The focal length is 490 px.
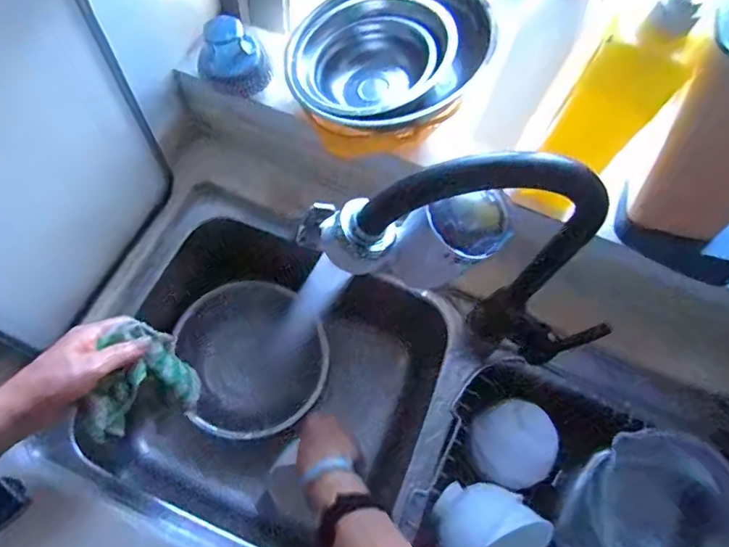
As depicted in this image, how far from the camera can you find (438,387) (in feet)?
2.008

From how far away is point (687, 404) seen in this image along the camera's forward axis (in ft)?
1.874

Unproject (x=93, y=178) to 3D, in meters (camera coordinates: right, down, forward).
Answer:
(-0.271, -0.095, 0.480)

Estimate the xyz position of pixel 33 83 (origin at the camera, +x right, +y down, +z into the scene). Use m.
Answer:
(-0.272, -0.156, 0.392)

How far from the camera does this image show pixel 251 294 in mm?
736

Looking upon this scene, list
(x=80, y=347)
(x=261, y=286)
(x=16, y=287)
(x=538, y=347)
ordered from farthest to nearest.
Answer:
1. (x=261, y=286)
2. (x=538, y=347)
3. (x=16, y=287)
4. (x=80, y=347)

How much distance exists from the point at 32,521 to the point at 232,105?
1.663ft

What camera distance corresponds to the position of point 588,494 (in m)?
0.584

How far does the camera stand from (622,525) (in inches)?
21.91

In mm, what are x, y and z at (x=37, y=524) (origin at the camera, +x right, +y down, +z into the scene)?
(-332, 253, 484)

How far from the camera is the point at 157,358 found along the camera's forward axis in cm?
46.9

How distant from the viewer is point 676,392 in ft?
1.898

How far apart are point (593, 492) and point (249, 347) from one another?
1.563 feet

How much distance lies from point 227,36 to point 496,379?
1.719ft

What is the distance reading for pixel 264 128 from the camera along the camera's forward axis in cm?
63.1

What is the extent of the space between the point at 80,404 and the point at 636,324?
598 mm

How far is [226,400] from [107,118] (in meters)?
0.400

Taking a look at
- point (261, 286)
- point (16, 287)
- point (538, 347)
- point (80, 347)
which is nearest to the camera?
point (80, 347)

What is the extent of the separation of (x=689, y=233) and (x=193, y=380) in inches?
21.71

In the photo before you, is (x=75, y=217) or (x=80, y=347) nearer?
(x=80, y=347)

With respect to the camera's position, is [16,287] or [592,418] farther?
[592,418]

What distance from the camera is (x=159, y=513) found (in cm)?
52.5

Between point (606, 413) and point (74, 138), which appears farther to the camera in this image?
point (606, 413)
